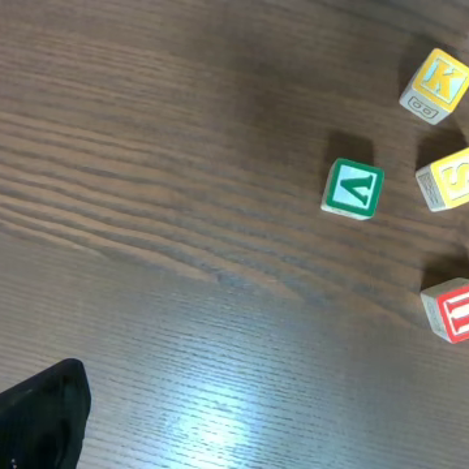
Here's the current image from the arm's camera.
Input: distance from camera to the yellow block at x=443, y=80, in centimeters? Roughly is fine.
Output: Approximately 26 cm
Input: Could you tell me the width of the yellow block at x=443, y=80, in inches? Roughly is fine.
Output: Approximately 1 in
